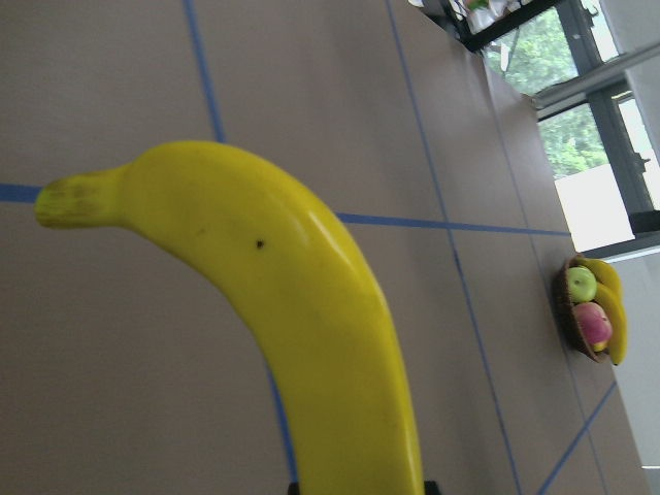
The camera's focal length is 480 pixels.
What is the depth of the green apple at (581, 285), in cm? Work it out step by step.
True size ≈ 6.9 cm
Opposite edges: (579, 266), (584, 301)
Apparent size = √((584 − 579)² + (301 − 266)²) = 35 px
Depth = focal length × true size / apparent size = 480 × 6.9 / 35 = 94.6 cm
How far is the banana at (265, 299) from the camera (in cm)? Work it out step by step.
True size ≈ 11.4 cm
Opposite edges: (132, 162), (420, 459)
Apparent size = √((420 − 132)² + (459 − 162)²) = 414 px
Depth = focal length × true size / apparent size = 480 × 11.4 / 414 = 13.2 cm
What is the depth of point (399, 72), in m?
0.653
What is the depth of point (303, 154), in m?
0.453
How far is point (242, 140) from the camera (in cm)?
40.0
